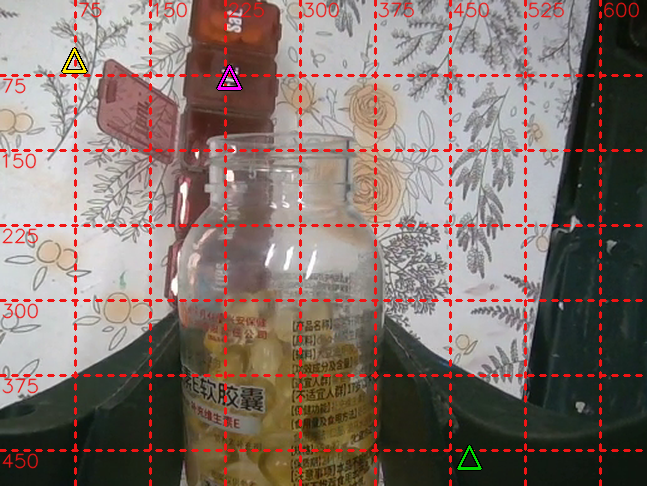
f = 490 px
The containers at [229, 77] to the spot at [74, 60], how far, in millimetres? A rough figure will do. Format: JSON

{"estimate_mm": 73}

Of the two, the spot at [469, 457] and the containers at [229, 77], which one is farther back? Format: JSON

{"estimate": "containers at [229, 77]"}

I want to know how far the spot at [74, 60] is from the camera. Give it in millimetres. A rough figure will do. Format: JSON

{"estimate_mm": 216}

